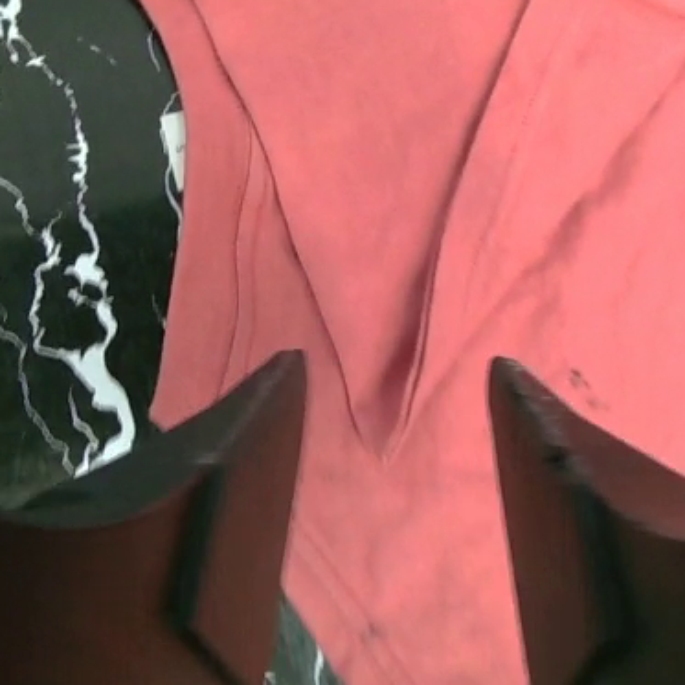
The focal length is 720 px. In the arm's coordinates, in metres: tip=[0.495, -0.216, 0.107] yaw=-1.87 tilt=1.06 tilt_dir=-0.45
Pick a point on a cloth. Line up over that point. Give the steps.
Cloth: pixel (617, 112)
Spot straight below the gripper: (331, 387)
Gap right in the image: about 0.101 m
Gap up in the image: about 0.101 m
Image right, in the arm's axes = (cos(yaw), sin(yaw)) = (cos(-1.87), sin(-1.87)) = (-0.295, -0.956)
Image up, in the arm's axes = (-sin(yaw), cos(yaw)) = (0.956, -0.295)
Move = gap right * image right + gap up * image up = 0.101 * (-0.295, -0.956) + 0.101 * (0.956, -0.295) = (0.067, -0.126) m
Goal = tip + move = (0.495, -0.216) + (0.067, -0.126) = (0.562, -0.342) m
Distance to move = sqrt(0.067^2 + (-0.126)^2) = 0.143 m
Lined up before the move (within 0.02 m)? 0.143 >= 0.02, so no
